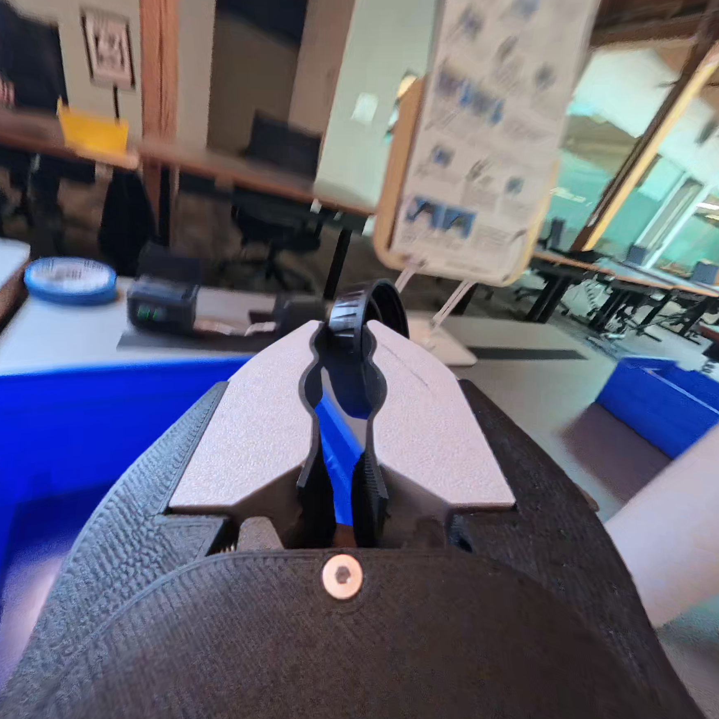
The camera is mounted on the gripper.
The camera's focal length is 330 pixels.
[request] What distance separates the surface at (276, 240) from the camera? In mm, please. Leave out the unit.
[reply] 1743
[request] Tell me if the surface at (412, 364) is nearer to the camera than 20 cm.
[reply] Yes.
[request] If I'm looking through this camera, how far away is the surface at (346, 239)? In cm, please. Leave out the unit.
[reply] 211.5
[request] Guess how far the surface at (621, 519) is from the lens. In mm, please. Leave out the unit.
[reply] 308
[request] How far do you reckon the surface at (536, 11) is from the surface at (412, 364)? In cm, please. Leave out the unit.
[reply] 63.5
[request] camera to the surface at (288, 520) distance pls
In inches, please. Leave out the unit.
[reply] 2.9
